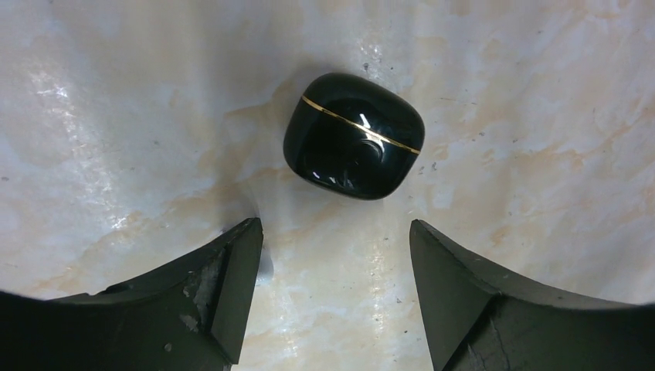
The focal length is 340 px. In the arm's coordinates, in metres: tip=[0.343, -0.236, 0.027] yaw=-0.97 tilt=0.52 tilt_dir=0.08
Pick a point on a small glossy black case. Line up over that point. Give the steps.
Small glossy black case: at (355, 131)
Spot straight below the gripper: (325, 215)
Error right in the image ≈ 0.004 m
Error up in the image ≈ 0.047 m
Image right, in the arm's axes = (cos(yaw), sin(yaw)) = (cos(-0.97), sin(-0.97)) = (0.565, -0.825)
Image up, in the arm's axes = (-sin(yaw), cos(yaw)) = (0.825, 0.565)
Move = error right × image right + error up × image up = 0.004 × (0.565, -0.825) + 0.047 × (0.825, 0.565) = (0.041, 0.023) m
Goal = tip + move = (0.343, -0.236) + (0.041, 0.023) = (0.384, -0.213) m
Distance to move = √(0.041² + 0.023²) = 0.047 m
Lined up before moving (within 0.02 m)? 0.047 ≥ 0.02, so no
